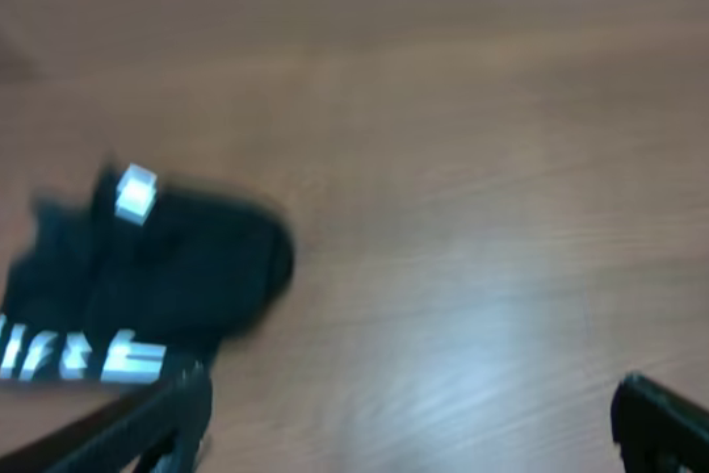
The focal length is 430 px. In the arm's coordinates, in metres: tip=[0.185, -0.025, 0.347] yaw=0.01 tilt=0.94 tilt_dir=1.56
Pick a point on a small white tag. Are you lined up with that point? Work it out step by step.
Small white tag: at (138, 184)
Where the gripper would land if it went straight down: (404, 443)
Offset right in the image: about -0.271 m
Offset up in the image: about 0.227 m
Image right, in the arm's axes = (cos(yaw), sin(yaw)) = (cos(0.01), sin(0.01)) = (1.000, 0.010)
Image up, in the arm's axes = (-sin(yaw), cos(yaw)) = (-0.010, 1.000)
Move = offset right * image right + offset up * image up = -0.271 * (1.000, 0.010) + 0.227 * (-0.010, 1.000) = (-0.273, 0.224) m
New position = tip + move = (0.185, -0.025) + (-0.273, 0.224) = (-0.088, 0.199) m
Distance to move = sqrt((-0.273)^2 + 0.224^2) = 0.353 m
Lined up (within 0.02 m)? 0.353 >= 0.02, so no
